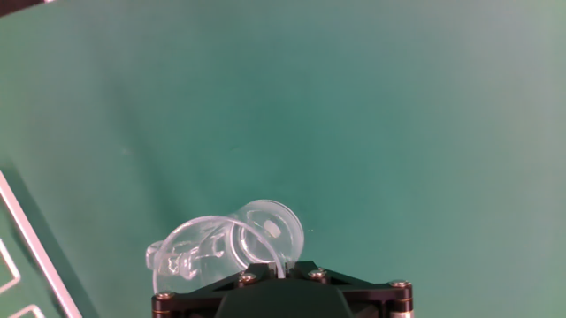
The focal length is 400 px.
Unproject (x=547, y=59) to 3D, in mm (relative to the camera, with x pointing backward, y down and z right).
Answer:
(-417, -110, 273)

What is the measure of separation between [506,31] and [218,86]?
299 mm

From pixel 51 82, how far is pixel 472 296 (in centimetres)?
47.1

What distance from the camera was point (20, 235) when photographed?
14.78 inches

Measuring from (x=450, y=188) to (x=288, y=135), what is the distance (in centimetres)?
17.7

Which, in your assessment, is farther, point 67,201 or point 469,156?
point 469,156

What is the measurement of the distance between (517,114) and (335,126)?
0.632 ft

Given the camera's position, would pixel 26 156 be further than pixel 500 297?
No

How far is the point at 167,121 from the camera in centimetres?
38.5

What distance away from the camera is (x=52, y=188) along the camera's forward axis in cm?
37.7

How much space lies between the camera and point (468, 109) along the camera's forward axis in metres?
0.412

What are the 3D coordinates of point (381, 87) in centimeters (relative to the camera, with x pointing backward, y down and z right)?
(-40.3, -7.8, 9.6)

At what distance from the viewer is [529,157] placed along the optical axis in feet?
1.381

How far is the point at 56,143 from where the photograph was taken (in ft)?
1.234

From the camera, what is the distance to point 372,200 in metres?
0.408

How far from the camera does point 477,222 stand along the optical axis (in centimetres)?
41.9

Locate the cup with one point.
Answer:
(221, 247)
